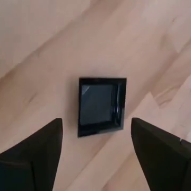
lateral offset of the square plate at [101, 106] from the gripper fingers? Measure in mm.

11 mm right

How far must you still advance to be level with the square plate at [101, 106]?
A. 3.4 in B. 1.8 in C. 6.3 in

A. 3.4 in

